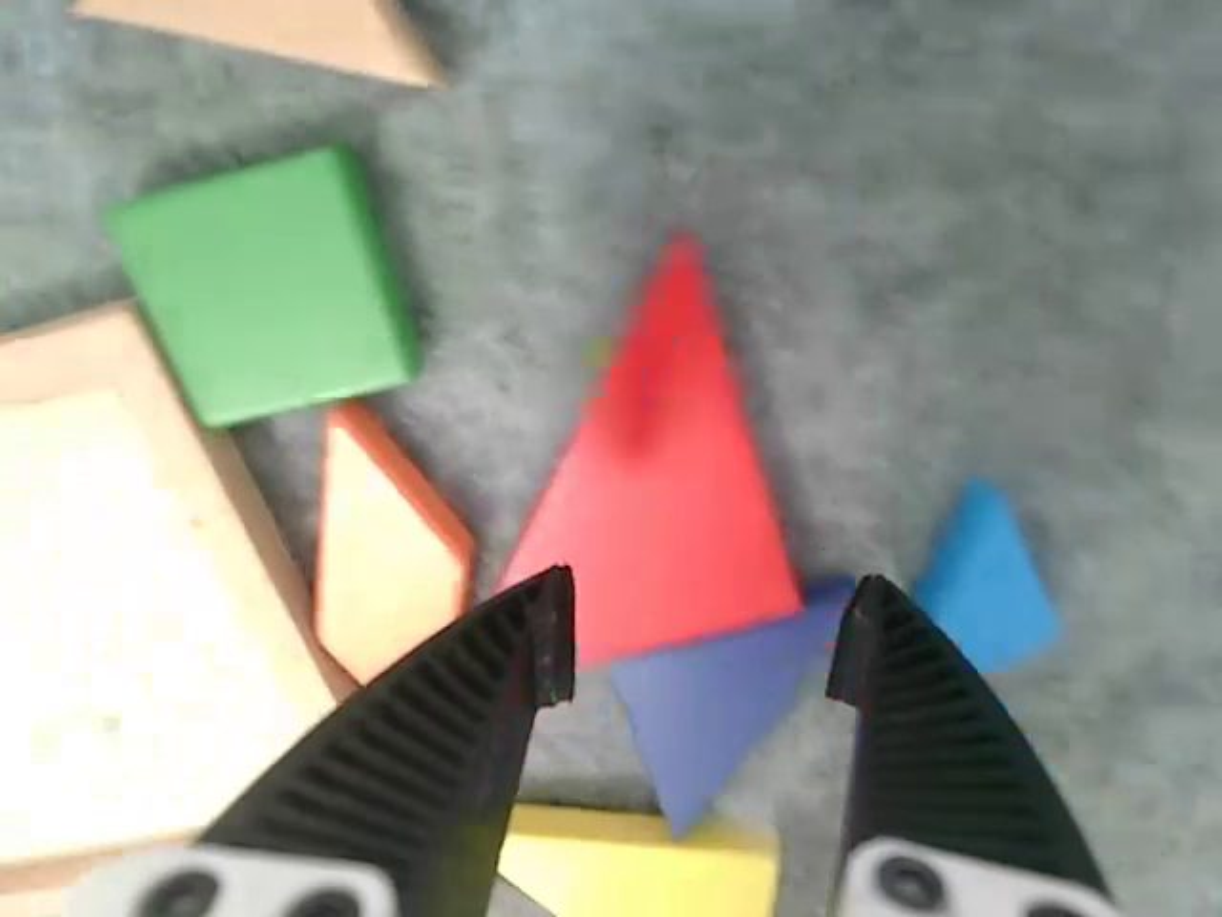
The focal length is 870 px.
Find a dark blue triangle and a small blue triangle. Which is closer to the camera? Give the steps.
Dark blue triangle: at (716, 696), depth ≈ 16.8 cm
Small blue triangle: at (986, 575), depth ≈ 14.6 cm
Comparison: 14.6 < 16.8
Answer: small blue triangle
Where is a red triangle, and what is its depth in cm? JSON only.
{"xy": [657, 478], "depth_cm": 14.8}
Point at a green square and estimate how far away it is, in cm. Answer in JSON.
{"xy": [264, 283], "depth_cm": 13.0}
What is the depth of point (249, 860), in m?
0.073
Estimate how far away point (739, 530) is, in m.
0.151
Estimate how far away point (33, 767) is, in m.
0.182
